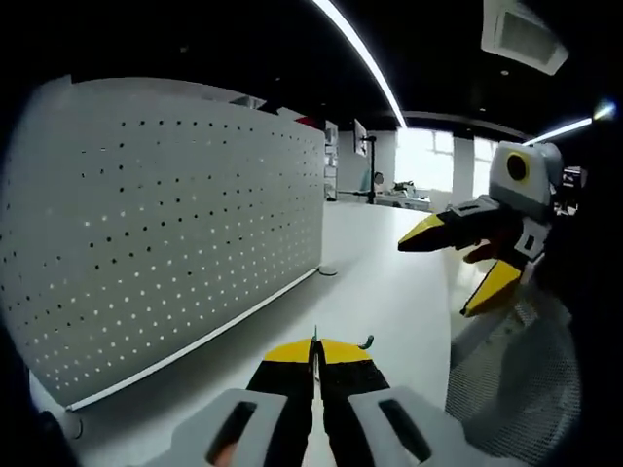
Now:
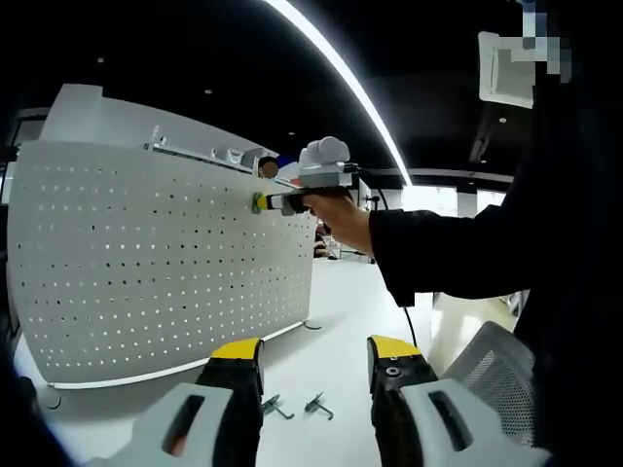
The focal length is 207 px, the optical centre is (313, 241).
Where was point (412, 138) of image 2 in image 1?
[407, 81]
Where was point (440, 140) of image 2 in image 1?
[436, 84]
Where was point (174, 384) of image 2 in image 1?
[192, 367]
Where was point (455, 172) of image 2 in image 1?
[451, 117]
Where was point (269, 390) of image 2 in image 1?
hidden
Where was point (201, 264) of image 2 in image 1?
[201, 219]
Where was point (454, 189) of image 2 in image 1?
[450, 133]
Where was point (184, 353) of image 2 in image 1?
[196, 327]
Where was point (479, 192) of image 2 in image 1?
[476, 138]
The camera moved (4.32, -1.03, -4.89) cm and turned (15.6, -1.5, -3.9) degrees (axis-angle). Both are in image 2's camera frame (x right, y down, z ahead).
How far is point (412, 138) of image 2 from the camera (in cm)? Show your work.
In image 1: (407, 81)
Lens distortion: too large to triangulate
Estimated depth: about 325.3 cm
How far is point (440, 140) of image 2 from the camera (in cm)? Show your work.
In image 1: (436, 84)
Lens distortion: too large to triangulate
Estimated depth: about 301.4 cm
